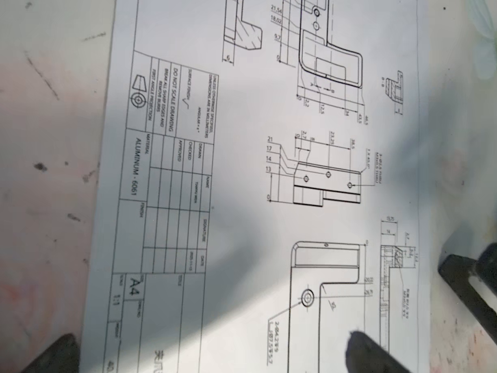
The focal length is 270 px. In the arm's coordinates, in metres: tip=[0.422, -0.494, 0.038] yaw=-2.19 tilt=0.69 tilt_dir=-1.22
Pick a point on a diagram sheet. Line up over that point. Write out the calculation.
Diagram sheet: at (259, 248)
Spot straight below the gripper: (185, 319)
Error right in the image ≈ 0.038 m
Error up in the image ≈ 0.024 m
Image right, in the arm's axes = (cos(yaw), sin(yaw)) = (cos(-2.19), sin(-2.19)) = (-0.580, -0.814)
Image up, in the arm's axes = (-sin(yaw), cos(yaw)) = (0.814, -0.580)
Move = error right · image right + error up · image up = 0.038 · (-0.580, -0.814) + 0.024 · (0.814, -0.580) = (-0.003, -0.045) m
New position = tip + move = (0.422, -0.494) + (-0.003, -0.045) = (0.419, -0.539) m
Distance to move = √((-0.003)² + (-0.045)²) = 0.045 m
Already lined up (within 0.02 m)? 0.045 ≥ 0.02, so no
